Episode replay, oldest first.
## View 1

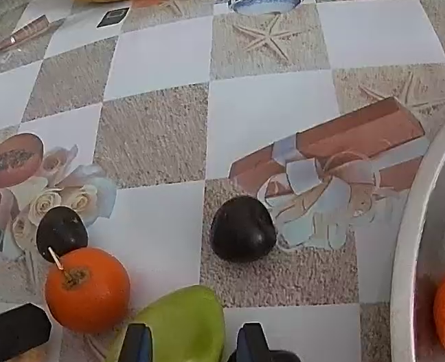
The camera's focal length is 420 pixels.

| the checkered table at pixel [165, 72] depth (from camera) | 0.243 m. |
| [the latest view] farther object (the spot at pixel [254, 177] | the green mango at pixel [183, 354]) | The spot at pixel [254, 177]. |
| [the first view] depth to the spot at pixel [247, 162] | 0.198 m. |
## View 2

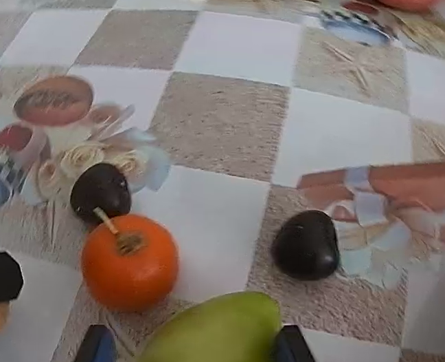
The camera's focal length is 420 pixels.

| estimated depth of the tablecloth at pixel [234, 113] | 0.212 m. |
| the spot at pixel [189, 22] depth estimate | 0.260 m. |
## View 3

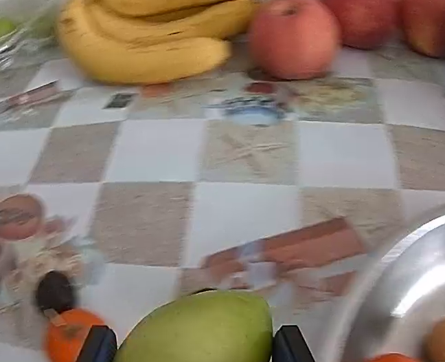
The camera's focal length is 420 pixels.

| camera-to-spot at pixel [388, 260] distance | 0.192 m. |
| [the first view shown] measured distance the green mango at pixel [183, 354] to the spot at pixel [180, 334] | 0.007 m. |
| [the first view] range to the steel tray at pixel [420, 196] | 0.136 m. |
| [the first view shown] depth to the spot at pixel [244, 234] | 0.157 m. |
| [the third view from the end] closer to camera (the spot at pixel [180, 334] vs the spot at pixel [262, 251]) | The spot at pixel [180, 334]. |
